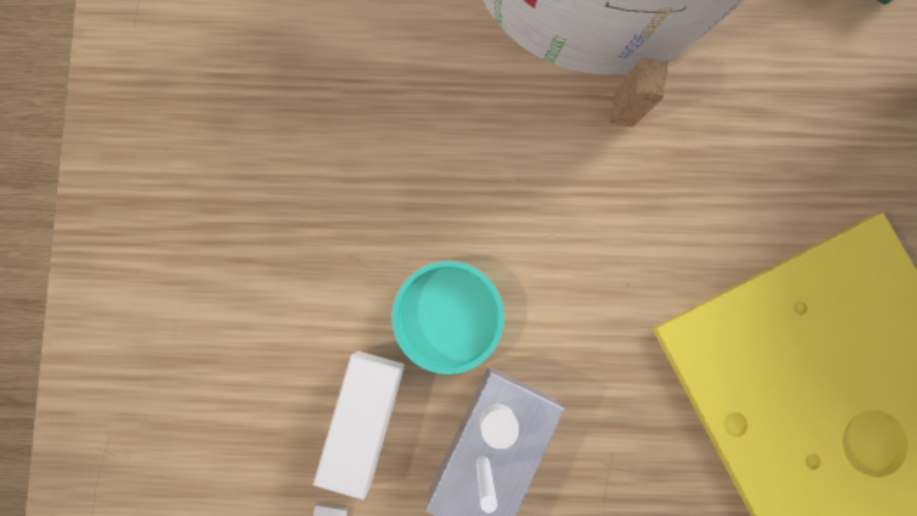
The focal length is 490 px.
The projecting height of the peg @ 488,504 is 5.8 centimeters.
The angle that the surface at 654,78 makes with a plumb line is 90°.
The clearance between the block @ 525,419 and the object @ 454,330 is 0.6 centimeters.
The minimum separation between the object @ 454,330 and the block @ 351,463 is 0.7 centimeters.
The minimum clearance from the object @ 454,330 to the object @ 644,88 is 13.6 centimeters.
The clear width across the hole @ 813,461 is 1.0 centimeters.
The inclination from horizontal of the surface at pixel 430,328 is 0°.
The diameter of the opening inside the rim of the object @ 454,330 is 6.4 centimeters.
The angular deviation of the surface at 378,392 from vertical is 90°.
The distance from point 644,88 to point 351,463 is 28.0 centimeters.
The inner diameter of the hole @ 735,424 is 1.5 centimeters.
